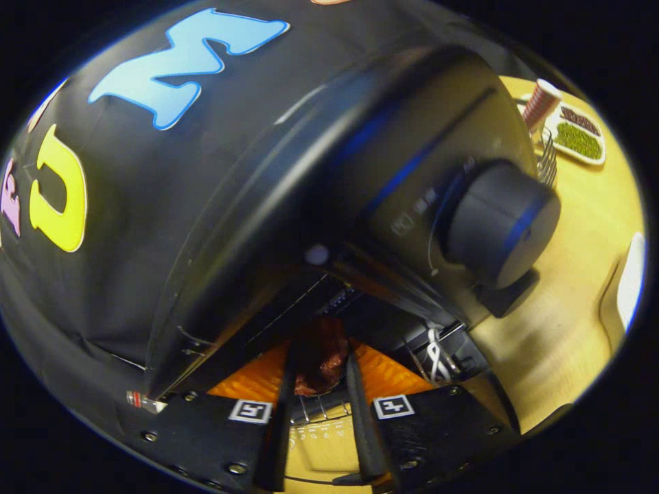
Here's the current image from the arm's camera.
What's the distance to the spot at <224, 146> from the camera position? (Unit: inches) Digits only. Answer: 11.3
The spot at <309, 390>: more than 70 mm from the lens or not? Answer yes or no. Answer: Yes
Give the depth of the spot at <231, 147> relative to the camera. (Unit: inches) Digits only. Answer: 11.5
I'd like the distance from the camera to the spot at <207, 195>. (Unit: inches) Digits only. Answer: 12.7
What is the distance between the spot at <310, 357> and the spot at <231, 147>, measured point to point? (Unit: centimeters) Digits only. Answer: 34.3
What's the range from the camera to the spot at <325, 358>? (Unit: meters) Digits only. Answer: 0.112
